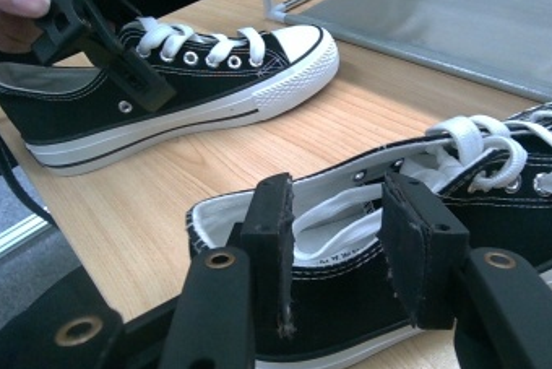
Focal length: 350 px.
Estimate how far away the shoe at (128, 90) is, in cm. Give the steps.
Actual span: about 24.4 cm
Endpoints: (15, 123), (327, 32)
Apparent span = sqrt((327 - 15)^2 + (123 - 32)^2) = 325 px
Distance = focal length * actual span / apparent span = 350 * 24.4 / 325 = 26.3 cm
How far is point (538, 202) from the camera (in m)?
0.147
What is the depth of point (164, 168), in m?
0.263
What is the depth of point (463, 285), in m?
0.069
